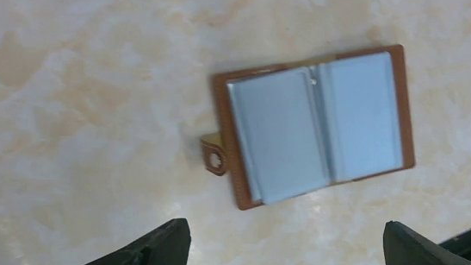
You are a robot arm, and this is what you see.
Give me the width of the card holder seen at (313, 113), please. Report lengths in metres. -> Around 0.10 metres.
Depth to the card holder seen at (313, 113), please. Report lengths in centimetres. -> Around 29 centimetres.
